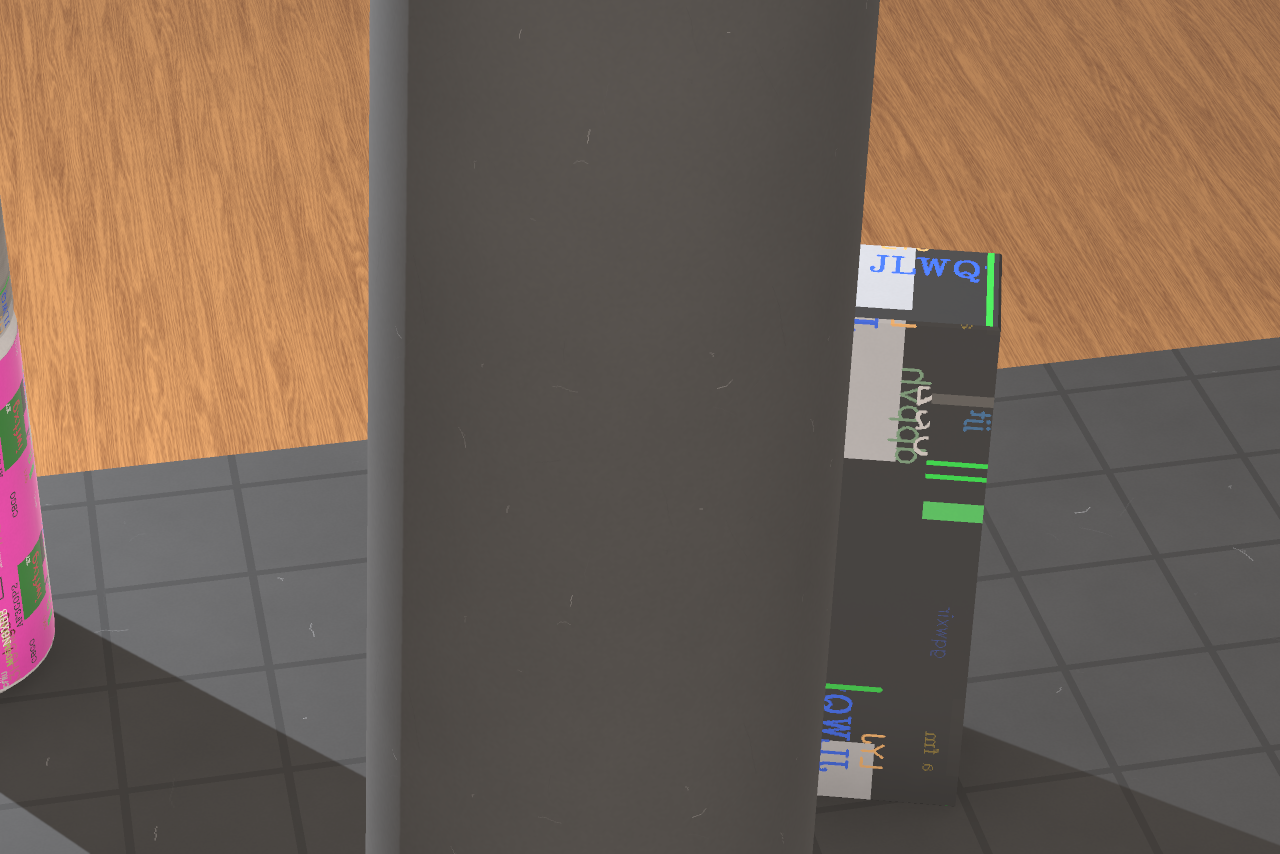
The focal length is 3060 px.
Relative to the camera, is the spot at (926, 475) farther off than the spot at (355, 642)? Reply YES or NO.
NO

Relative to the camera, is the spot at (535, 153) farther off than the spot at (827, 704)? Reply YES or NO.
NO

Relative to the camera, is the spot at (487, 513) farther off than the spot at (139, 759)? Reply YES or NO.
NO

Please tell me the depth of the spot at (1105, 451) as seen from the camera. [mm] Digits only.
1052

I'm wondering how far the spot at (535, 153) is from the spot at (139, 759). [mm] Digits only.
566

